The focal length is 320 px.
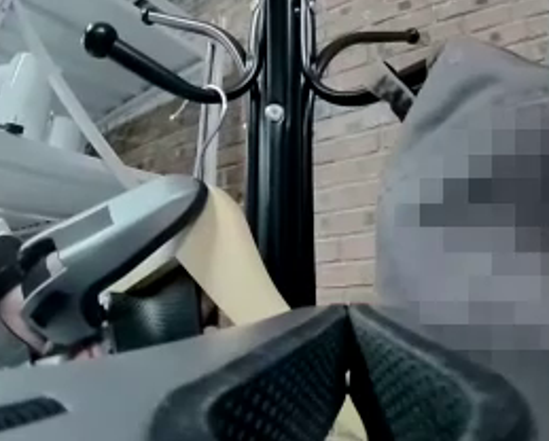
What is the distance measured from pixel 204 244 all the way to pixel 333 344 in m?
0.092

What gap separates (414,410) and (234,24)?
4.093 feet

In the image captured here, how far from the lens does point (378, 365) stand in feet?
0.311

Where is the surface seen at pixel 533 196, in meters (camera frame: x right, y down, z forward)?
(0.096, -0.005, 0.097)

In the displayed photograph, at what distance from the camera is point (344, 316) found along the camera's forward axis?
107mm

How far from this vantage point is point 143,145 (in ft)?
4.194

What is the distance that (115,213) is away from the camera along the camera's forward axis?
0.155 m

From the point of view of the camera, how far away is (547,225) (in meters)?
0.096

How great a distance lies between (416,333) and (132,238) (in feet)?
0.411

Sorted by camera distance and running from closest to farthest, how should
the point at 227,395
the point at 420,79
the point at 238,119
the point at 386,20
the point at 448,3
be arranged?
the point at 227,395, the point at 420,79, the point at 448,3, the point at 386,20, the point at 238,119

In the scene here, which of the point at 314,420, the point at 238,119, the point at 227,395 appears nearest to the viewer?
the point at 227,395

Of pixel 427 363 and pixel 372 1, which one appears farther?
pixel 372 1

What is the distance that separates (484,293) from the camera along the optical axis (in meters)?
0.103

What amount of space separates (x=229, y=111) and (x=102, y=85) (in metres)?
0.573

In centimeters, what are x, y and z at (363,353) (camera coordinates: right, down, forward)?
(2.8, 4.4, 10.3)

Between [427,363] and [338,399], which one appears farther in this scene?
[338,399]

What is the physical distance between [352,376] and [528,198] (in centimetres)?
9.3

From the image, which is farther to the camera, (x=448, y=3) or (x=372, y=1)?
(x=372, y=1)

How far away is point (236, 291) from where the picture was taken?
0.163 metres

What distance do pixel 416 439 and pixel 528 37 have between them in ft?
2.568

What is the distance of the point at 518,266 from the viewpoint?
0.327 feet

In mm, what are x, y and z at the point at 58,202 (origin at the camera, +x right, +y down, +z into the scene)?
(-775, -36, 1099)

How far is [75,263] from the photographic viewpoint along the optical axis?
148 mm
